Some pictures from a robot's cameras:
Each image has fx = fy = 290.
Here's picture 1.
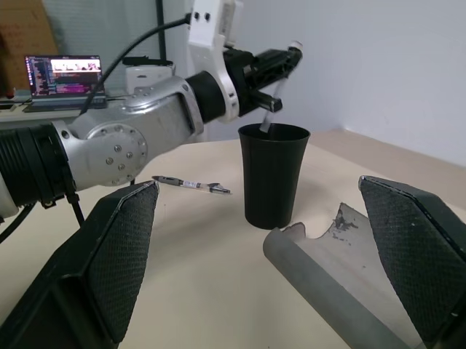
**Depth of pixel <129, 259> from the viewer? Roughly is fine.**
8cm

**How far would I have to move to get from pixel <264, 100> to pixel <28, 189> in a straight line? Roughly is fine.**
20cm

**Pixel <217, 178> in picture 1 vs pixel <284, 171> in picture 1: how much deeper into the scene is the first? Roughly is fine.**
16cm

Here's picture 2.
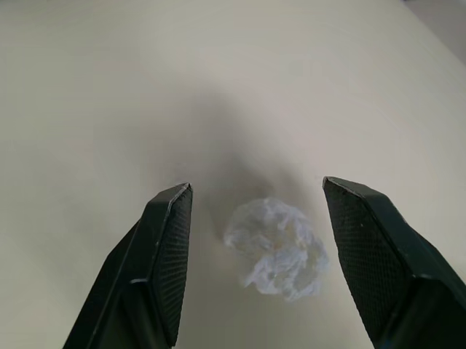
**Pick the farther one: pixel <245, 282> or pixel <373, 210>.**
pixel <245, 282>

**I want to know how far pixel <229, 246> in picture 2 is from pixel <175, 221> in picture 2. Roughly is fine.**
4cm

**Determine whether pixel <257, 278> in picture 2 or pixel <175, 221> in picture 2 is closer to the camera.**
pixel <175, 221> in picture 2

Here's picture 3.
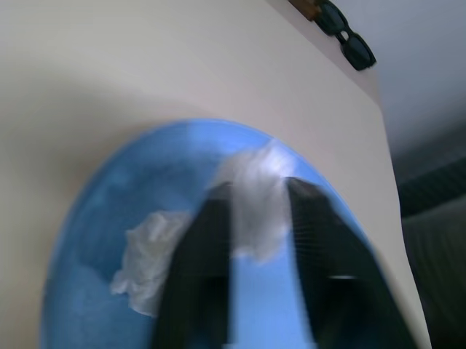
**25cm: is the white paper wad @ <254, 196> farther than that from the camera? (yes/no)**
no

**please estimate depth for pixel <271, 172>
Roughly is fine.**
10cm

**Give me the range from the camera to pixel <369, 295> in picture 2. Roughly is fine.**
7cm

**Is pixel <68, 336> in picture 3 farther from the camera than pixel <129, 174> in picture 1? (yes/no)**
no

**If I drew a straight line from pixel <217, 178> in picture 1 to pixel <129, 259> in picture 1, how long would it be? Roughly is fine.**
41cm

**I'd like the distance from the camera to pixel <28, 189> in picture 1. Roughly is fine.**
20cm

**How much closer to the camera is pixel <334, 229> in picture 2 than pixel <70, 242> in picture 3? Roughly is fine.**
2cm

